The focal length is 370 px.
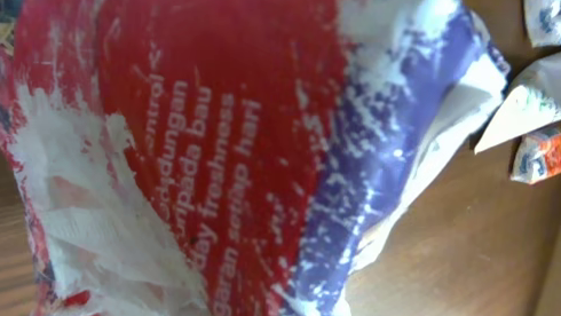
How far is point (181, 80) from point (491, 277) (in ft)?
1.781

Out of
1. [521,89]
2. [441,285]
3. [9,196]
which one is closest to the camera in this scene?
[9,196]

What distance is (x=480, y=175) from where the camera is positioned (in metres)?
0.395

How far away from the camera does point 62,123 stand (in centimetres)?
8.4

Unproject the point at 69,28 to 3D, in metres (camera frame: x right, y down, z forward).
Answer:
(-0.044, -0.027, 0.077)

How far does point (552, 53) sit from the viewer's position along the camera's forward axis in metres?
0.406

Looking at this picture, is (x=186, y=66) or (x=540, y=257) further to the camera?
(x=540, y=257)

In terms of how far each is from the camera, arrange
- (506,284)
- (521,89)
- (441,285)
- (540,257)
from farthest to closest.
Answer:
(540,257) → (506,284) → (441,285) → (521,89)

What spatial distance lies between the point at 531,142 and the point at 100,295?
44.2 centimetres

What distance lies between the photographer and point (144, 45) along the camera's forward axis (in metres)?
0.065

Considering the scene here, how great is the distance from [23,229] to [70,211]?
0.349 feet

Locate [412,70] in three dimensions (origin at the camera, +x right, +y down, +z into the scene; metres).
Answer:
(0.018, -0.012, 0.053)

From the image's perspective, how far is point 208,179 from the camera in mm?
63

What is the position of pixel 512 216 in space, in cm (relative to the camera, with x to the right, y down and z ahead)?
(29.0, 7.4, 46.9)

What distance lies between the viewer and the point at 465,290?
1.492 ft

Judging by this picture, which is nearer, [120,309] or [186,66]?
[186,66]

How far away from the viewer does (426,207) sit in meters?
0.356

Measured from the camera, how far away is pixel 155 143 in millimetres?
66

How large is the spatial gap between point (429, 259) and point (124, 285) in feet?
1.173

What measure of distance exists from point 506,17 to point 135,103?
0.380 meters

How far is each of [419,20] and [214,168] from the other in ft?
0.125

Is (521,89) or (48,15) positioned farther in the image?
(521,89)

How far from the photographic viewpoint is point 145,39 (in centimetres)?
6.5
